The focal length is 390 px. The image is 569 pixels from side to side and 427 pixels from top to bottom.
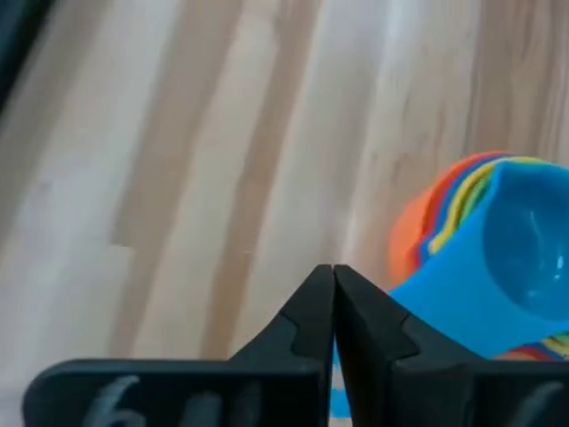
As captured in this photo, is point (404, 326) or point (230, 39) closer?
point (404, 326)

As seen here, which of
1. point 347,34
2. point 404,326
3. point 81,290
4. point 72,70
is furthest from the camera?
point 347,34

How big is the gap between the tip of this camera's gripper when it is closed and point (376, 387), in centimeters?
4.4

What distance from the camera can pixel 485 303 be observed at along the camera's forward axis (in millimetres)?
129

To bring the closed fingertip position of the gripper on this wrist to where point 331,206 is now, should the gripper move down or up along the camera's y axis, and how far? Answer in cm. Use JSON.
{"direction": "up", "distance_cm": 2.3}

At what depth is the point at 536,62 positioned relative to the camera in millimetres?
238

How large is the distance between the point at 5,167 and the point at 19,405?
110mm

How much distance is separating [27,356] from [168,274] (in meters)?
0.069

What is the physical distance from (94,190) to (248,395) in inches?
7.24

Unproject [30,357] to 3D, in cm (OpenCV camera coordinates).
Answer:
(-11.3, 6.4, 17.4)

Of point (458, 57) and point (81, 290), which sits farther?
point (458, 57)

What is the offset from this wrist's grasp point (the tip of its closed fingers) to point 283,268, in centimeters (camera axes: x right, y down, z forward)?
(-1.5, 0.8, 8.5)

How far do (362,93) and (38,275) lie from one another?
191mm

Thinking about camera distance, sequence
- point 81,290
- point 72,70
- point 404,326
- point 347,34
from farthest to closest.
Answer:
point 347,34, point 72,70, point 81,290, point 404,326

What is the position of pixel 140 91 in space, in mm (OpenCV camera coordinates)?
(-76, -65, 207)

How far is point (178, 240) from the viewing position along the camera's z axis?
7.55 inches

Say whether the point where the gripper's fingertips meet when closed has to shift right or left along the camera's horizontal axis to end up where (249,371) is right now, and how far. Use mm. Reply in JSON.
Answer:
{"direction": "left", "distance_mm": 18}

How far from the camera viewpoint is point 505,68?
0.234m

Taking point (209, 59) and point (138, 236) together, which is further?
point (209, 59)

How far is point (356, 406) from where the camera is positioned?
8.0 centimetres

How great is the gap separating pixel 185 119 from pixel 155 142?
0.020 metres

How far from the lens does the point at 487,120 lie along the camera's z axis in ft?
0.737

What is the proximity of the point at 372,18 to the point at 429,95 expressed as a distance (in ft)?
0.195

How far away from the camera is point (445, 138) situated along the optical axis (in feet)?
0.719

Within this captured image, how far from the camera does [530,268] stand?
0.150 meters

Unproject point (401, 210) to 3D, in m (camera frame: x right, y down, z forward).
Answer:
(0.064, -0.002, 0.207)

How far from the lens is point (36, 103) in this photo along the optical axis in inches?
7.87
